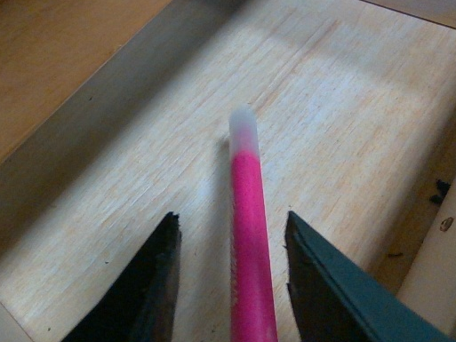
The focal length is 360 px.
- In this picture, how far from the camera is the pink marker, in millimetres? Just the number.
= 117
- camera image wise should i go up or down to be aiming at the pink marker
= down
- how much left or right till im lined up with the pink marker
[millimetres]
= right 10
